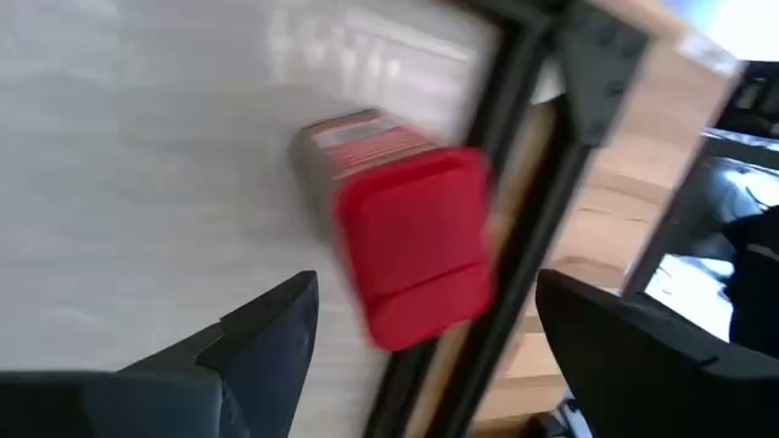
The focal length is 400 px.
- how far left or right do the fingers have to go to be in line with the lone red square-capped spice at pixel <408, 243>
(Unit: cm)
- 0.6 cm to the left
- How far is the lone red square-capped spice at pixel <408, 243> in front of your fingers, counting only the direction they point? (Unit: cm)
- 1.4 cm
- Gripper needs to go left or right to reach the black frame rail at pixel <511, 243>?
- right
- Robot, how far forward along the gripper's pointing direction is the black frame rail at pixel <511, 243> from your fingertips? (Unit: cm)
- 13.8 cm
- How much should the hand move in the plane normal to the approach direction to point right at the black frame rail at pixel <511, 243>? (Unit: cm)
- 6.5 cm to the right, 4.7 cm down
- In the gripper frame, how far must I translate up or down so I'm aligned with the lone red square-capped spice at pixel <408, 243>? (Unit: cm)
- 0.7 cm up
